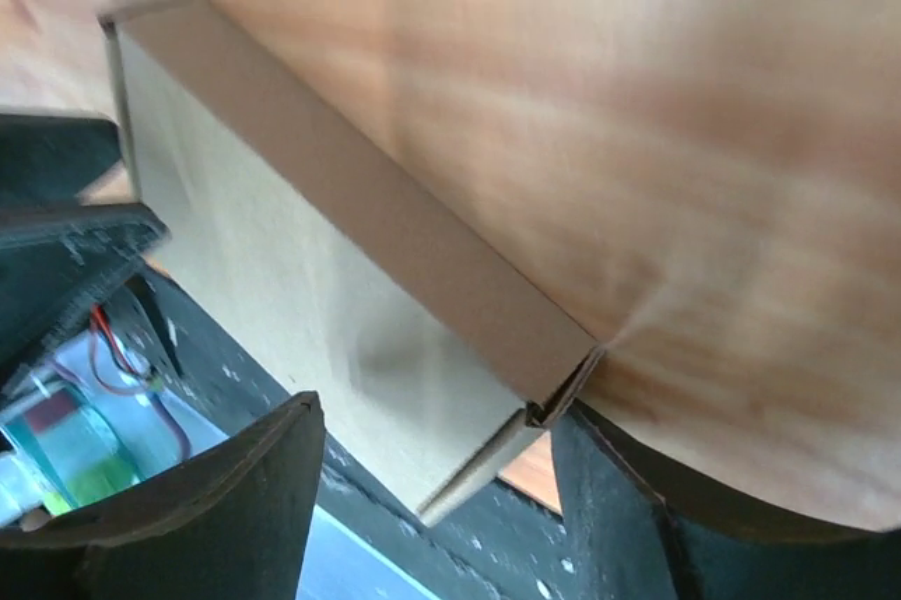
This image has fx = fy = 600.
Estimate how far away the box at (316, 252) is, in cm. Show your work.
Physical size ~ 13.2 cm
Endpoints: (111, 62), (525, 446)
Size in pixels = sqrt((525 - 111)**2 + (446 - 62)**2) = 565 px
Depth = focal length * physical size / size in pixels = 600 * 13.2 / 565 = 14.0 cm
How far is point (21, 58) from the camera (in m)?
0.248
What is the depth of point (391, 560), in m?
0.299
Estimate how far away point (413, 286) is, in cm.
12.2
